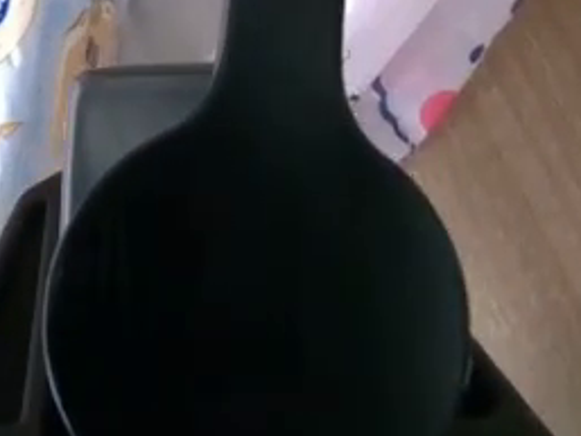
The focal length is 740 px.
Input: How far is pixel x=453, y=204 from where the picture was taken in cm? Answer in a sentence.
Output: The distance from the camera to pixel x=453, y=204 comes out to 32 cm.
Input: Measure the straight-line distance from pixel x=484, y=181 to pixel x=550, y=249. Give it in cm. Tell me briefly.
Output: The estimated distance from pixel x=550, y=249 to pixel x=484, y=181 is 4 cm.
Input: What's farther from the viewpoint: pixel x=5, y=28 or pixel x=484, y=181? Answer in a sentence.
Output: Between pixel x=5, y=28 and pixel x=484, y=181, the more distant from the lens is pixel x=484, y=181.
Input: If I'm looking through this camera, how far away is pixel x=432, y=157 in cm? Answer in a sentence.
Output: The distance from the camera to pixel x=432, y=157 comes out to 32 cm.
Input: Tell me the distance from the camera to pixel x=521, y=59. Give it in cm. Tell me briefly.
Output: Along the camera's viewing axis, pixel x=521, y=59 is 33 cm out.
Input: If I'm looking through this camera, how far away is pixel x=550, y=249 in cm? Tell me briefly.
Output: The camera is separated from pixel x=550, y=249 by 32 cm.
